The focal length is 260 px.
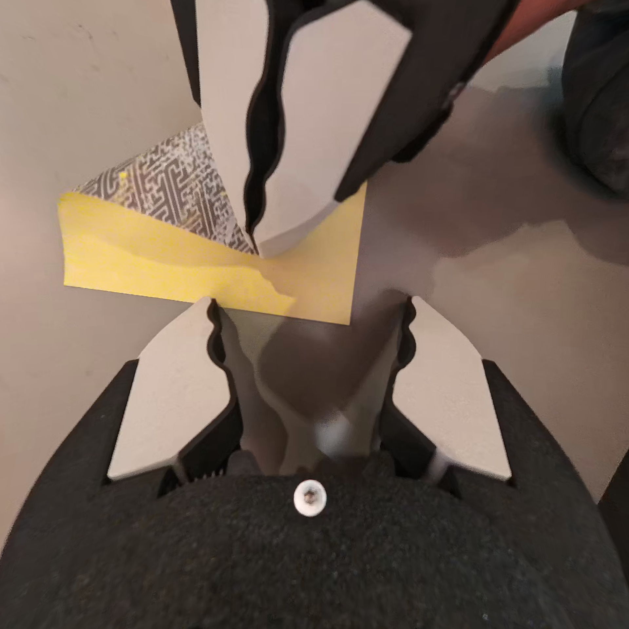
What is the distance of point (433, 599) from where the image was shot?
38mm

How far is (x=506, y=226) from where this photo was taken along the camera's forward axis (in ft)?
0.486

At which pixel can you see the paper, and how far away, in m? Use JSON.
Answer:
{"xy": [163, 269], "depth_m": 0.145}

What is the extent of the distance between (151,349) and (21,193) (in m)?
0.149

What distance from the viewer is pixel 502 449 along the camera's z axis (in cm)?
6.0

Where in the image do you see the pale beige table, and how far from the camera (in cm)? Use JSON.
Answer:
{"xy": [68, 340], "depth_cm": 13.9}

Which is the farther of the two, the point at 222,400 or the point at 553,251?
the point at 553,251

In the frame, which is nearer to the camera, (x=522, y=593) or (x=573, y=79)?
(x=522, y=593)

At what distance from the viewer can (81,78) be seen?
0.159 meters

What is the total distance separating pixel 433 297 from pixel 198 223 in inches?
4.92

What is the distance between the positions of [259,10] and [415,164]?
0.372 ft

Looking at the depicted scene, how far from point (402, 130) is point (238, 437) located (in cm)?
9.2

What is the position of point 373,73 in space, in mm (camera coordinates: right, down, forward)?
(14, -55, 61)

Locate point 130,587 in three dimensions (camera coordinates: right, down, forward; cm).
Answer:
(-2.7, 4.1, 3.9)

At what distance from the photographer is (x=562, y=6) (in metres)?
0.072

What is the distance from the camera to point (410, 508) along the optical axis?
48 mm

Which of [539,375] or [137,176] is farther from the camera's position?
[539,375]

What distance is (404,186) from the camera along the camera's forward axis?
0.496 ft

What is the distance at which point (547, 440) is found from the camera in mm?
62
